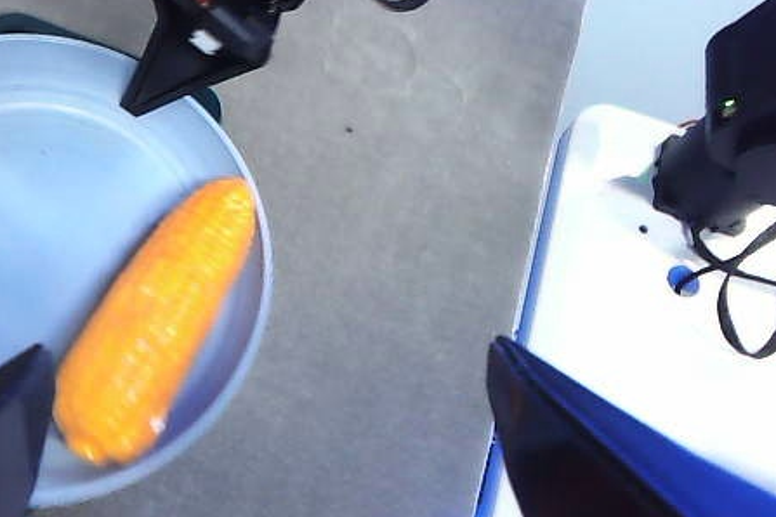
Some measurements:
> 2.8 in of clearance, enough for the corn at pixel column 124, row 372?
yes
> From end to end, how long is the corn at pixel column 124, row 372 in inches?
I'd say 5.7 in.
> camera to the corn at pixel column 124, row 372 distance pls
Answer in inches.
I'd estimate 13.1 in.
